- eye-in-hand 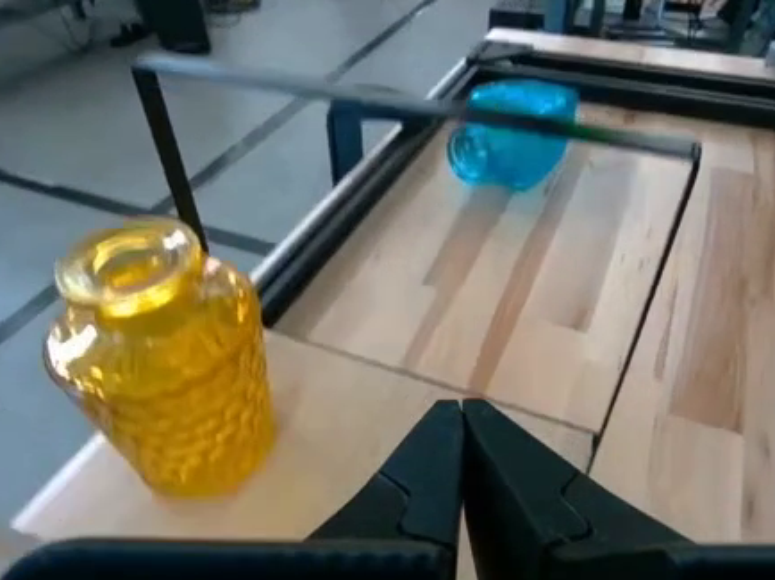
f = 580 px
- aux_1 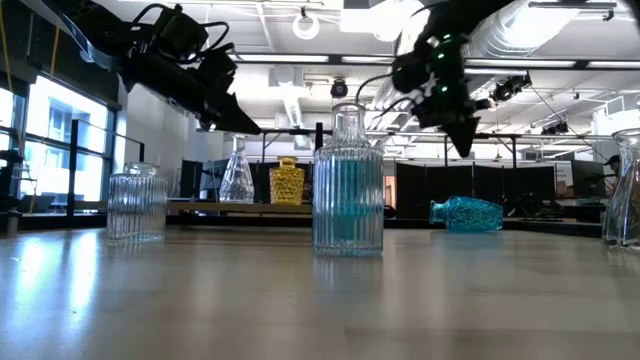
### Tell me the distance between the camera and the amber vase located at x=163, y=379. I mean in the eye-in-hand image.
188 millimeters.

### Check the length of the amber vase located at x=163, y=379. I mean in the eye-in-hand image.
108 millimeters.

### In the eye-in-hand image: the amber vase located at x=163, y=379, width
73 millimeters.

